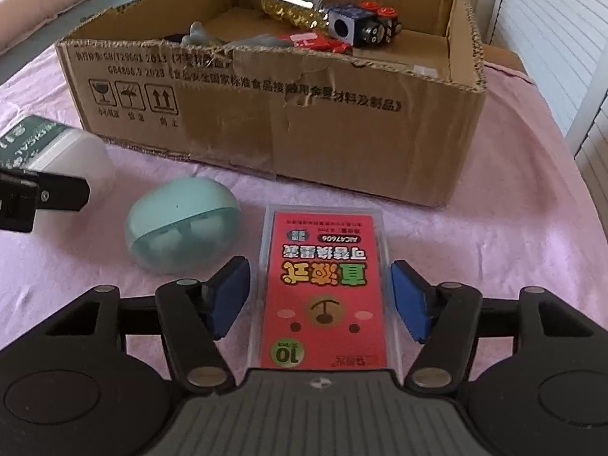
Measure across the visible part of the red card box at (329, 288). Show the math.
Actual span ~ 4.2 cm
Edge pixels: (264, 287), (381, 290)
Span in the image = sqrt((381 - 264)**2 + (290 - 287)**2) = 117 px
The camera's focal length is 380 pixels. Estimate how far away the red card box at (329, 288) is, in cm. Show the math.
Depth = focal length * actual span / span in the image = 380 * 4.2 / 117 = 13.6 cm
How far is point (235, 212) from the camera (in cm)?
17.5
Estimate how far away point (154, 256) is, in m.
0.156
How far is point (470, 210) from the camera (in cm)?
20.0
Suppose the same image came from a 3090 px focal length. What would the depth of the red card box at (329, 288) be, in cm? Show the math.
Depth = focal length * actual span / span in the image = 3090 * 4.2 / 117 = 110.9 cm
